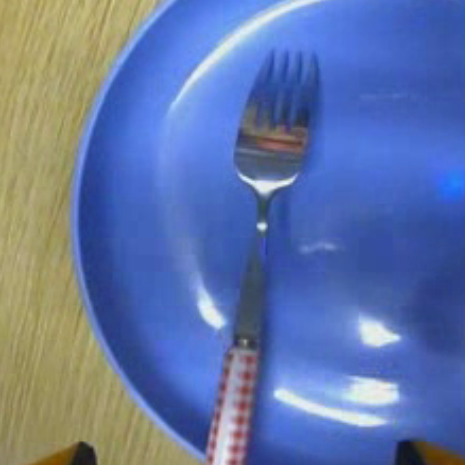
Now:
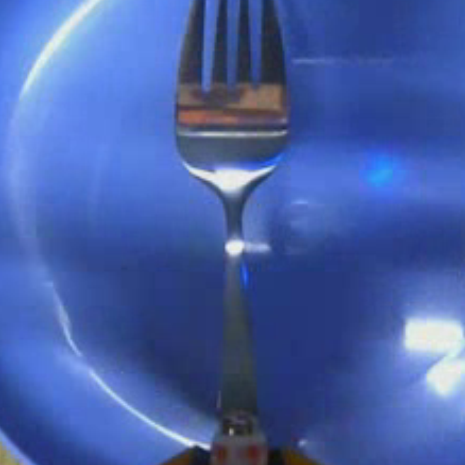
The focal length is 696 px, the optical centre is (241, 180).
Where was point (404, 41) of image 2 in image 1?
out of view
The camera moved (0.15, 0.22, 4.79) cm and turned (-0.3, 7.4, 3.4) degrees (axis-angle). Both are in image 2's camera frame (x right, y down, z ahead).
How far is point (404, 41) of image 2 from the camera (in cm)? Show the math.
Same point in image 1: out of view, so can't triangulate
Depth ≈ 17.8 cm
